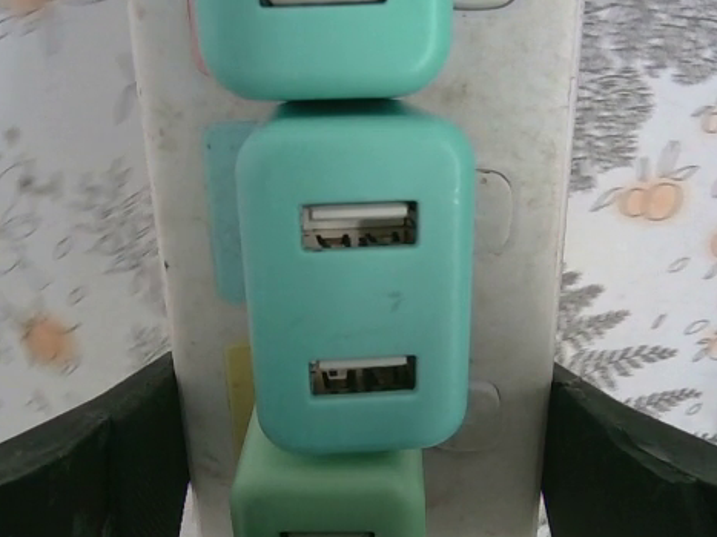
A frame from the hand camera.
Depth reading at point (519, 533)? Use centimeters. 13.2 centimetres
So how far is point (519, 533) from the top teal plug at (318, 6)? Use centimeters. 11.7 centimetres
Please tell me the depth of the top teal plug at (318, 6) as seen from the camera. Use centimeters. 6.5 centimetres
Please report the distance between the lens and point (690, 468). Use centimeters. 7.6 centimetres
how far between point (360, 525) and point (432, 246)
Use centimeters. 3.9 centimetres
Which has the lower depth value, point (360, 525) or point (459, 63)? Point (360, 525)
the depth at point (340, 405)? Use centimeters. 7.4 centimetres
